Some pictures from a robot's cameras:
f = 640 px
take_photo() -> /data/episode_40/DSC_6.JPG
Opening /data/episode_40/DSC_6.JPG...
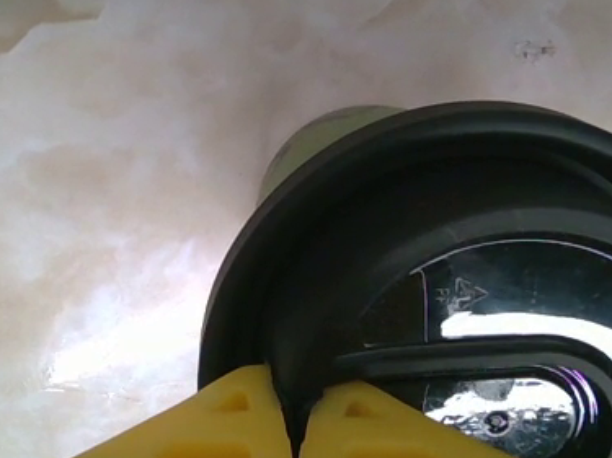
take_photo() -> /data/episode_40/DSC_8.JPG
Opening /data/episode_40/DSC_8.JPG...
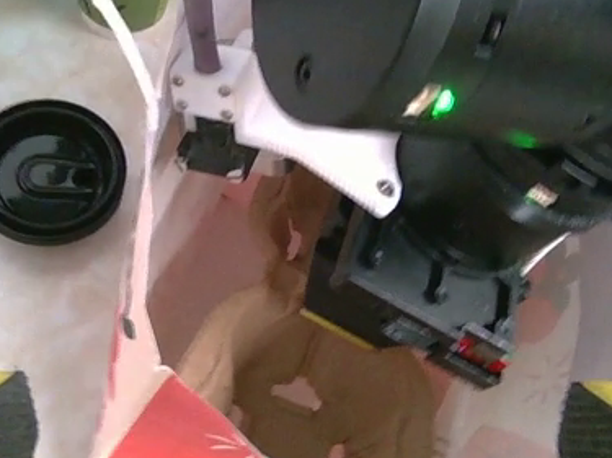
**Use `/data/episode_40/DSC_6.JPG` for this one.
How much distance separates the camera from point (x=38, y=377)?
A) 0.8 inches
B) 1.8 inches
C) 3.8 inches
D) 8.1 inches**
D) 8.1 inches

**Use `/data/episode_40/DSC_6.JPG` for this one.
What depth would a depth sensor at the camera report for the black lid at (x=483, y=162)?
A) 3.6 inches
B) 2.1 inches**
A) 3.6 inches

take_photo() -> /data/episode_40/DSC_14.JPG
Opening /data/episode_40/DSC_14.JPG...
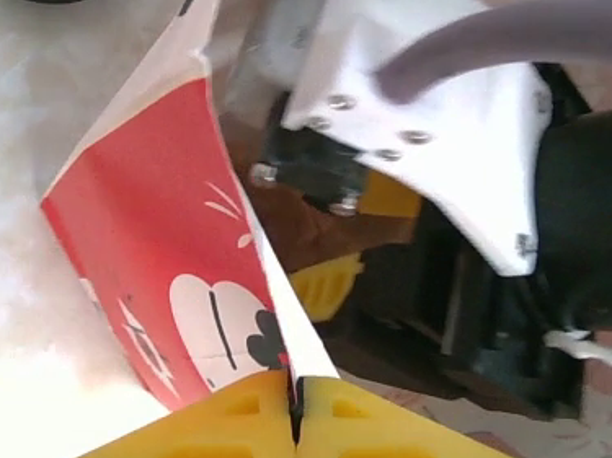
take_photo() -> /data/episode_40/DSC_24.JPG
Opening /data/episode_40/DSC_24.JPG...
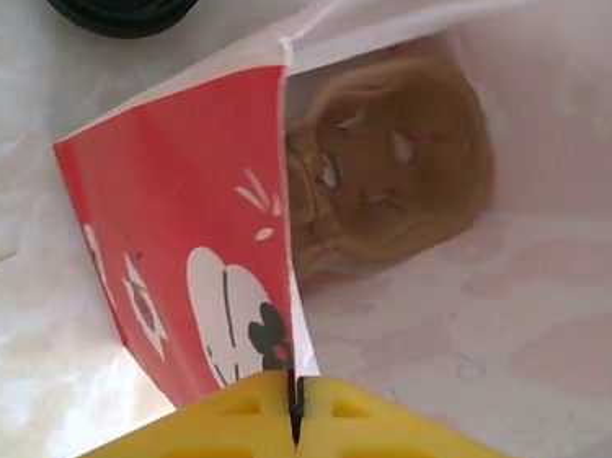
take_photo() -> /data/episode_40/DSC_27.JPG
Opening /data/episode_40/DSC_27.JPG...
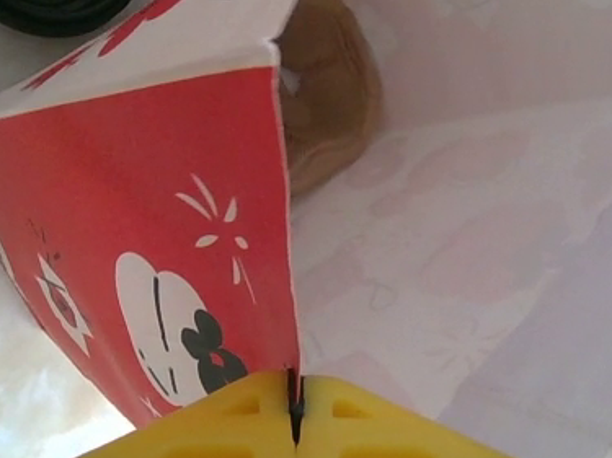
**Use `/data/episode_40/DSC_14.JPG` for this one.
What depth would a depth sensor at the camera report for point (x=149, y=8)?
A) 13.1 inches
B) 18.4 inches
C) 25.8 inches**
A) 13.1 inches

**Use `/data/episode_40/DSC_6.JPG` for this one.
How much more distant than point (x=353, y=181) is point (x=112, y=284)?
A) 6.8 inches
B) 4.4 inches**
B) 4.4 inches

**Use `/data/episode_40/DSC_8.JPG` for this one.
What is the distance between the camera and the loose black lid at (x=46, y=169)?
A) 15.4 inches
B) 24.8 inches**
A) 15.4 inches

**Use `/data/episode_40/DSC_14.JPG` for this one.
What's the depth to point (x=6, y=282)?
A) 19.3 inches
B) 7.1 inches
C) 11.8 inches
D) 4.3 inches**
C) 11.8 inches

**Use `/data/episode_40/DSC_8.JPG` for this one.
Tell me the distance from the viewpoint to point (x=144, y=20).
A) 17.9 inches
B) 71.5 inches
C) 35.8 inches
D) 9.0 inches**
A) 17.9 inches

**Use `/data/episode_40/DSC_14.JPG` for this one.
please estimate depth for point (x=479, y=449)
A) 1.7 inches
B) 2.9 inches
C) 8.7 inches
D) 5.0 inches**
B) 2.9 inches

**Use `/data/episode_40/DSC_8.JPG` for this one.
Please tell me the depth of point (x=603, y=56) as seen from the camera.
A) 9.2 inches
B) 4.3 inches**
B) 4.3 inches

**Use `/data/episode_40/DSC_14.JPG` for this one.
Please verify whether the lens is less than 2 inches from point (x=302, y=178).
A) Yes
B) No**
B) No

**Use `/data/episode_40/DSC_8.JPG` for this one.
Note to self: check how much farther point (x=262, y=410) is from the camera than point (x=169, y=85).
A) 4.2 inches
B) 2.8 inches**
A) 4.2 inches

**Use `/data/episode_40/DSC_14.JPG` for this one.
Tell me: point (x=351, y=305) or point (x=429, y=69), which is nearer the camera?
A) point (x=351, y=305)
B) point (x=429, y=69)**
B) point (x=429, y=69)

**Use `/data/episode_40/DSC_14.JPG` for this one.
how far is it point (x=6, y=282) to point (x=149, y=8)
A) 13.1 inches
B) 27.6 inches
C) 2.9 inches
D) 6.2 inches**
D) 6.2 inches

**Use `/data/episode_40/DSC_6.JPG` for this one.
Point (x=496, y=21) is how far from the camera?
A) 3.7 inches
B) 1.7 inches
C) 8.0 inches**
C) 8.0 inches

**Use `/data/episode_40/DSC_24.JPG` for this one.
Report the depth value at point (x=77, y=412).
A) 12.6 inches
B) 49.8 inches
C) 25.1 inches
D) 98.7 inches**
A) 12.6 inches

